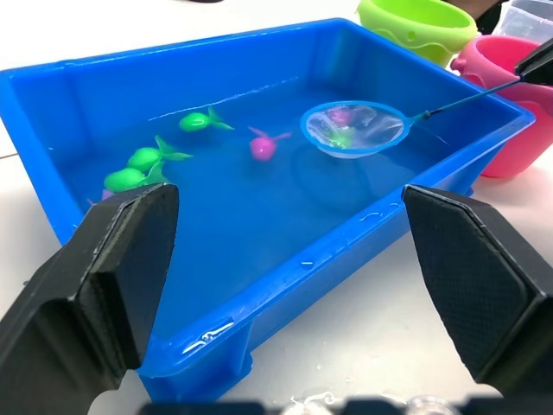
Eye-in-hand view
Estimate depth: the spot at [435, 179]. Give it in centimeters.
16.8

Identify whichever of the spot at [448, 94] and the spot at [355, 313] lies farther from the camera.
spot at [448, 94]

Not the pixel distance, the real one: how far is the spot at [206, 118] from the spot at [435, 179]? Give it in centimeters.
18.0

Which is farther from the spot the photo was taken from, the spot at [206, 118] or the spot at [393, 368]?
spot at [206, 118]

I want to know how far the spot at [448, 94] is from the spot at [393, 368]. Give it in centimeters.
23.0

How far would I have to move to get from the spot at [355, 313] to the spot at [117, 183] in a straight line? Give it in centimeters.
16.8

What's the depth of the spot at [165, 49] in this frame? Give it in centimeters.
23.6

